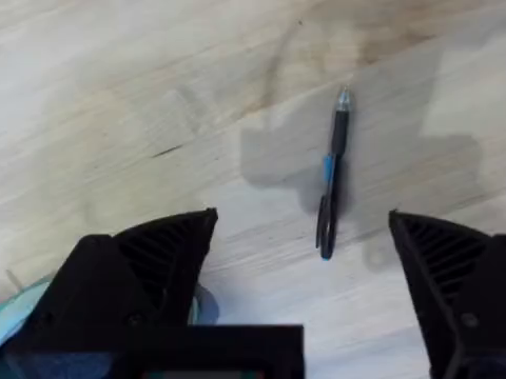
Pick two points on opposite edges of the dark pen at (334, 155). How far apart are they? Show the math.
Actual span ≈ 14.3 cm
Edges: (322, 257), (343, 87)
Apparent span = sqrt((343 - 322)^2 + (257 - 87)^2) = 171 px
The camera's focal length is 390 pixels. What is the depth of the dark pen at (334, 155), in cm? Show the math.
Depth = focal length * actual span / apparent span = 390 * 14.3 / 171 = 32.6 cm
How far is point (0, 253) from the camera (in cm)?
38.4
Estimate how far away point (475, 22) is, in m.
0.286
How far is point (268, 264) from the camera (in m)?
0.352
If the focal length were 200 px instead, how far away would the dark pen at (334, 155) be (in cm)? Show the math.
Depth = focal length * actual span / apparent span = 200 * 14.3 / 171 = 16.7 cm
